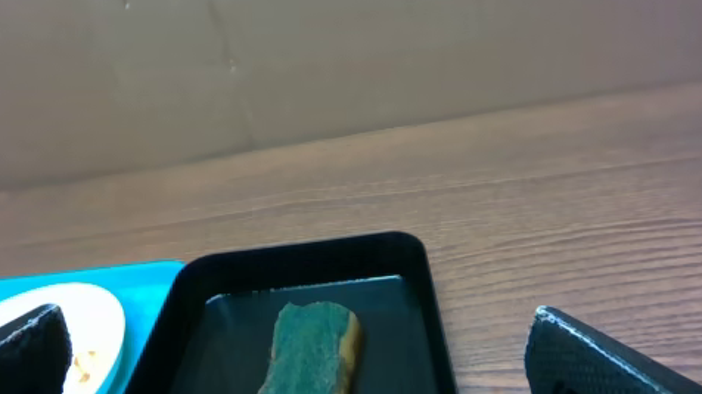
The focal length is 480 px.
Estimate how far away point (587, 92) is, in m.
0.577
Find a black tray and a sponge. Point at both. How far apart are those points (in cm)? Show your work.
Black tray: at (199, 372), depth ≈ 32.1 cm
Sponge: at (317, 329), depth ≈ 30.0 cm
Difference across the image ≈ 8.7 cm
Depth difference = 32.1 - 30.0 = 2.1 cm
Total distance = √(difference across the image² + depth difference²) = √(8.7² + 2.1²) = 8.9 cm
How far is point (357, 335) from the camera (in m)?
0.304
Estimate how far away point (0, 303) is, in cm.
40.8
